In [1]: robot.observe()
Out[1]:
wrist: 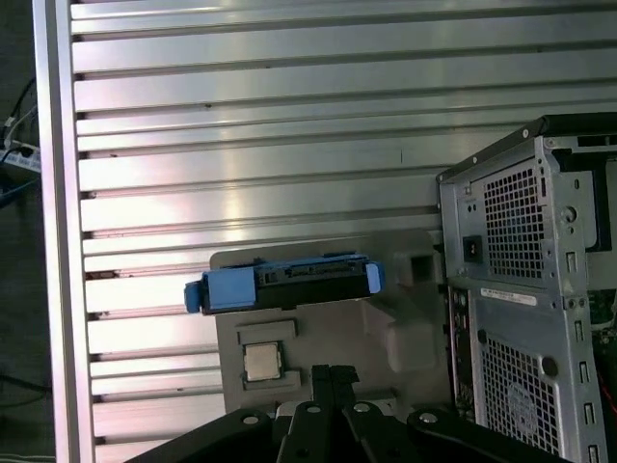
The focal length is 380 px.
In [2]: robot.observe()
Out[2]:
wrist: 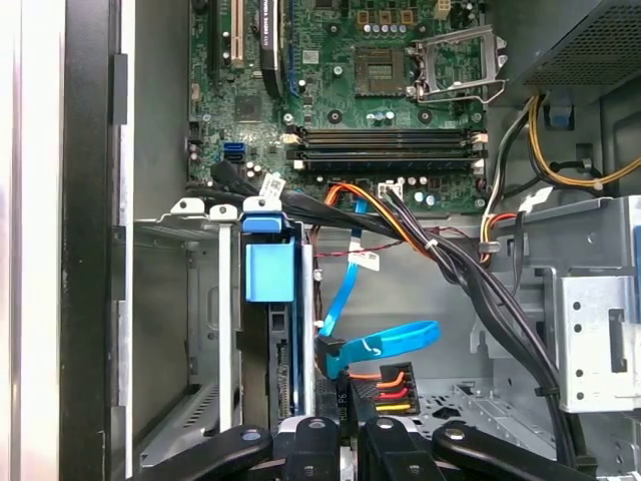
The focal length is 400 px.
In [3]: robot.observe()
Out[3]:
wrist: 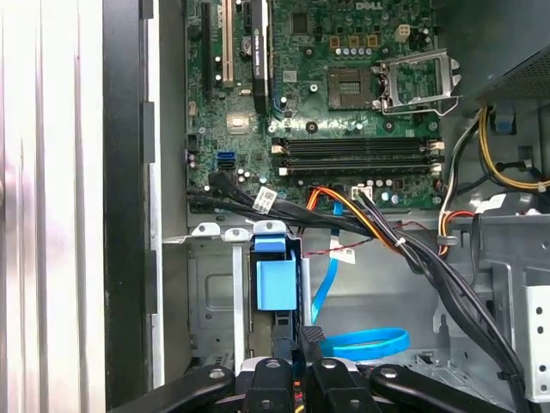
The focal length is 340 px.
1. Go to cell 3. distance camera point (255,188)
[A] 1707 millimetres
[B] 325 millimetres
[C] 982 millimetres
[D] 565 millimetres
B
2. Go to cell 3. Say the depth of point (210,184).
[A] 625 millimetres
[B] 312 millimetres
B
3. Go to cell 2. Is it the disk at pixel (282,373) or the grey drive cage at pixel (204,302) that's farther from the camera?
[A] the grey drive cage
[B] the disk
A
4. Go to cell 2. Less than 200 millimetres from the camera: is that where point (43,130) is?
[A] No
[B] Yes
A
